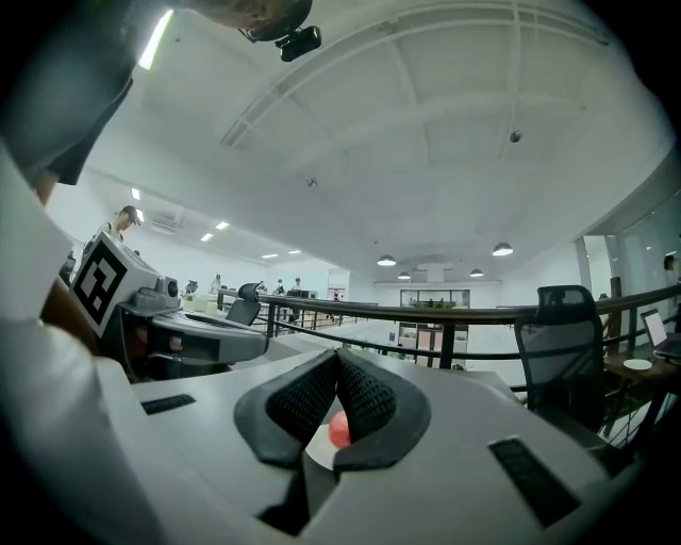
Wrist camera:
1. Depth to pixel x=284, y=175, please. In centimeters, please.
293.2cm
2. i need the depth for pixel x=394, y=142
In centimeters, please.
217.5cm
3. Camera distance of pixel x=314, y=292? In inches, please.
194.7in
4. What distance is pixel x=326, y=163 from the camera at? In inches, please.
106.4in
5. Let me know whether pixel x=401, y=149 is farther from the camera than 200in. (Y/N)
N
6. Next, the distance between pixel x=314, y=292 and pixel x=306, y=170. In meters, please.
3.374m
